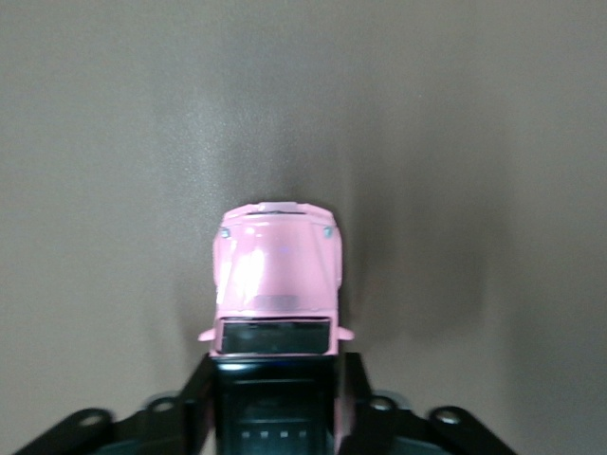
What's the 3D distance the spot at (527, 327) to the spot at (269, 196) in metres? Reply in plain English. ~0.135 m
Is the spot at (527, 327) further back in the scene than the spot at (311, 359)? yes
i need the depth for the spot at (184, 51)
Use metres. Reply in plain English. Its depth is about 0.156 m.
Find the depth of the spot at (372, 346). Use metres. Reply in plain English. It's about 0.172 m away.
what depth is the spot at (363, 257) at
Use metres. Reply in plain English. Its depth is about 0.167 m.
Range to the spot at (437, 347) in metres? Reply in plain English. 0.172 m, roughly.
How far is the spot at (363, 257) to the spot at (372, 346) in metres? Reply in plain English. Around 0.043 m, point to point.
